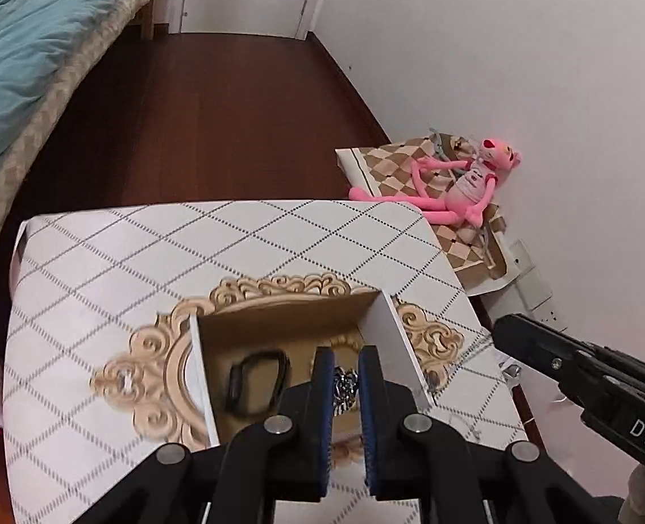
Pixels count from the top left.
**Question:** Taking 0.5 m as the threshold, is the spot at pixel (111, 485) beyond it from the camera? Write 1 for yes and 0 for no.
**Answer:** 0

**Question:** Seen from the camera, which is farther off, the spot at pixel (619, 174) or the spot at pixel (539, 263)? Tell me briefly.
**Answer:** The spot at pixel (539, 263), I'd say.

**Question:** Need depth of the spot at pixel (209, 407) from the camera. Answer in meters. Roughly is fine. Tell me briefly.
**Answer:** The camera is 0.22 m from the spot at pixel (209, 407).

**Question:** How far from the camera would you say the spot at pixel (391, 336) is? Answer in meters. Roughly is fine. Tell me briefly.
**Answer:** It's roughly 0.32 m from the lens.

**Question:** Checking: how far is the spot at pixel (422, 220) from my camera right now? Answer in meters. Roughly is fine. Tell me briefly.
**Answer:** It's 0.52 m away.

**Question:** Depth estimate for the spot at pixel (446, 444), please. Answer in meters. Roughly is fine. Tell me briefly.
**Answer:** I'd say 0.07 m.

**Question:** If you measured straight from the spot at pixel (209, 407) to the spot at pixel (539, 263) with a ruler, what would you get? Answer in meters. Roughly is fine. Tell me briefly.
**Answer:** Straight line: 0.81 m.

